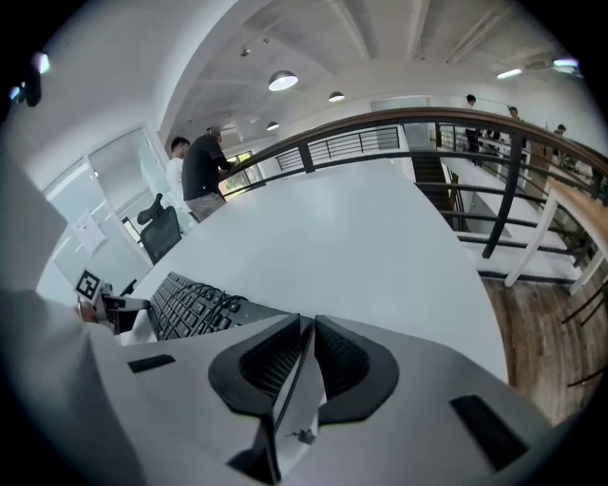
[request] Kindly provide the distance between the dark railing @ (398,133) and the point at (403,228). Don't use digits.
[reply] Four thousand seven hundred eighty-three millimetres.
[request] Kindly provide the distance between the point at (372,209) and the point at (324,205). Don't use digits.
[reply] One hundred seventeen millimetres.
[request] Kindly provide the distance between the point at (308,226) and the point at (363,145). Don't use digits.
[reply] Five thousand two millimetres.
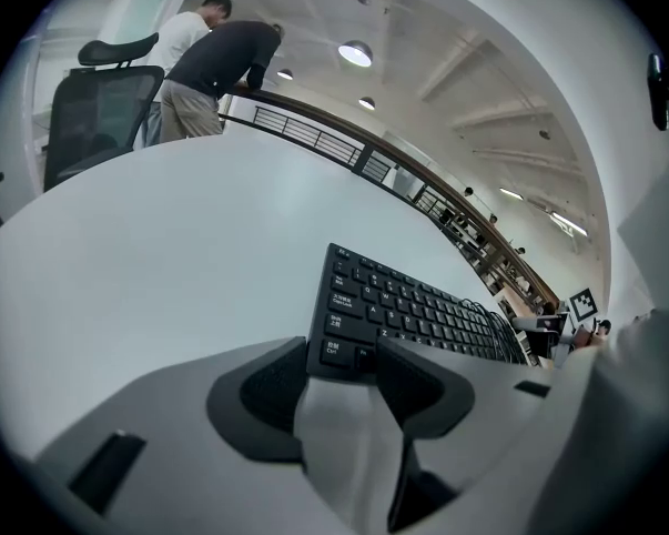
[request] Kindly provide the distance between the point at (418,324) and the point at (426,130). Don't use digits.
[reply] Five thousand one hundred thirty-eight millimetres.
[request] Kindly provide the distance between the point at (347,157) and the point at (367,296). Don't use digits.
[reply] Five thousand three hundred seventy-nine millimetres.
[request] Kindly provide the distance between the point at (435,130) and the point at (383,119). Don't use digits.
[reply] One thousand three hundred sixty-two millimetres.
